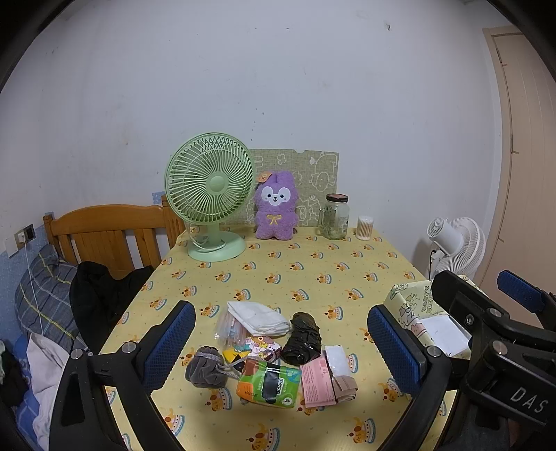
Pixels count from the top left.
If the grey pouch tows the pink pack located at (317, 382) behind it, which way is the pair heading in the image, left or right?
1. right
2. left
2

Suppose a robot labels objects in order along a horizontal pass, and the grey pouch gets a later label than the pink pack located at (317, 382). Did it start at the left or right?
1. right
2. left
1

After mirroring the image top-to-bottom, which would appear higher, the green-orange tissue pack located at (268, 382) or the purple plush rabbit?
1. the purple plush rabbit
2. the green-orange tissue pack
2

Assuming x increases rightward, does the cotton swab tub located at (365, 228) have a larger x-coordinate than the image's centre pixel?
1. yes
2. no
1

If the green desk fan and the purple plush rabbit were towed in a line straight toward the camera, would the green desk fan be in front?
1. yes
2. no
1

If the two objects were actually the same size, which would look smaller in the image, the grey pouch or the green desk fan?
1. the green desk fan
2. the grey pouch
1

